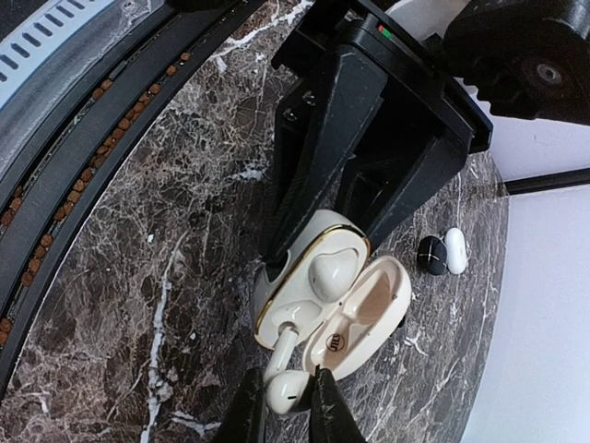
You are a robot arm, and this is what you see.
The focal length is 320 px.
Quick one: depth of the case at 304,277?
a: 48 millimeters
b: 101 millimeters
c: 212 millimeters
d: 446 millimeters
b
For this image, determine the depth of the spot at 307,425.
a: 29 millimeters
b: 62 millimeters
b
Does the camera see the spot at 251,365 at a greater distance than the spot at 540,151?
a: Yes
b: No
b
So how far away from us is the spot at 481,385 in this picture?
a: 310 millimeters
b: 514 millimeters
b
